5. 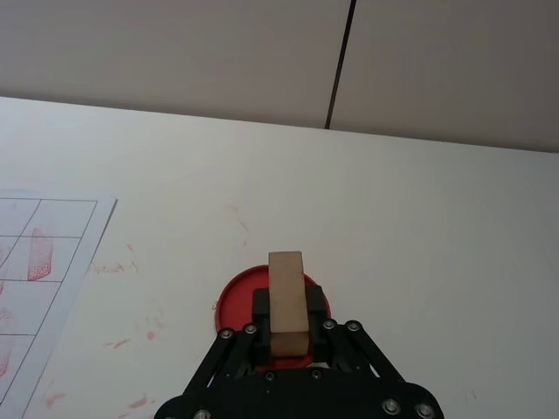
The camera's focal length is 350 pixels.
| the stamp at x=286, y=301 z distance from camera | 6.3 in. |
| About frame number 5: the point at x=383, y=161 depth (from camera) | 12.1 in. |
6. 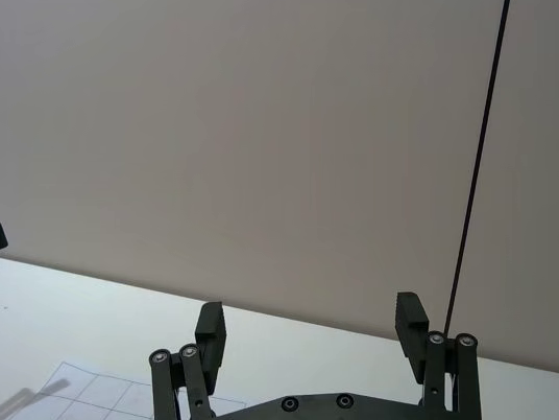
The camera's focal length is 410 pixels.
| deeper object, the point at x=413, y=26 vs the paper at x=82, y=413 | The paper at x=82, y=413. |
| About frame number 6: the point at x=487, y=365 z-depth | 15.7 in. |
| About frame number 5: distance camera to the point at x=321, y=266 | 9.2 in. |
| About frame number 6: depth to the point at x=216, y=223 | 19.1 in. |
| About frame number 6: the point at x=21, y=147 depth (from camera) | 22.1 in. |
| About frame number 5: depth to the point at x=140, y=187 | 10.4 in. |
